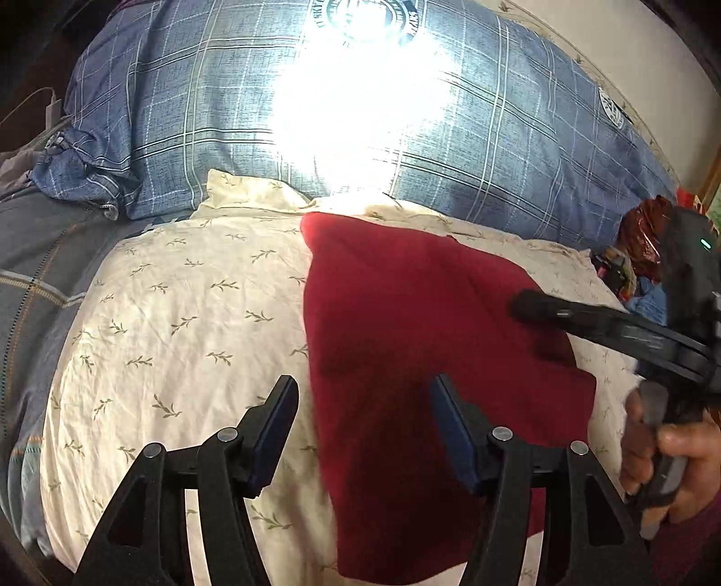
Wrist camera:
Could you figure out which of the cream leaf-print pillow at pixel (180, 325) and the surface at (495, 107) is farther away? The surface at (495, 107) sits farther back.
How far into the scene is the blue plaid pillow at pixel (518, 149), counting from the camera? The camera is 36.2 cm from the blue plaid pillow at pixel (518, 149).
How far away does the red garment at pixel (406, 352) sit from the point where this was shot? Estimated at 15.0 cm.
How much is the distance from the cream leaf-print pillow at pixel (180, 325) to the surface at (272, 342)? 8.2 cm or so.
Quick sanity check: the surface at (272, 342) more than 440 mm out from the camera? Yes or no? No
